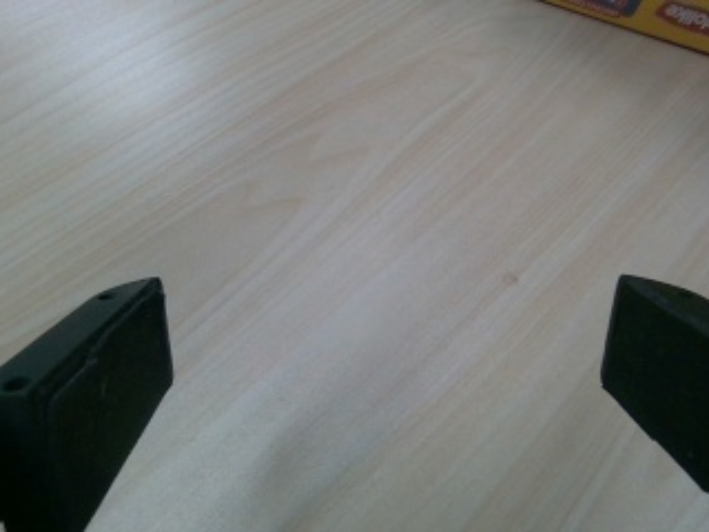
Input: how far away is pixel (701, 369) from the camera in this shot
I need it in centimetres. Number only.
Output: 7.5
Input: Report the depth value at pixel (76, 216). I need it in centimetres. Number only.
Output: 19.8
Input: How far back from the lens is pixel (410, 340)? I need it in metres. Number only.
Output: 0.181
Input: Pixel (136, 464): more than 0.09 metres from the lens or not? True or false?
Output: True
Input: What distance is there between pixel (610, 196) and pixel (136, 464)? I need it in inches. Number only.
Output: 8.5
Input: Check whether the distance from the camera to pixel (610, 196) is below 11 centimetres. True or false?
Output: False
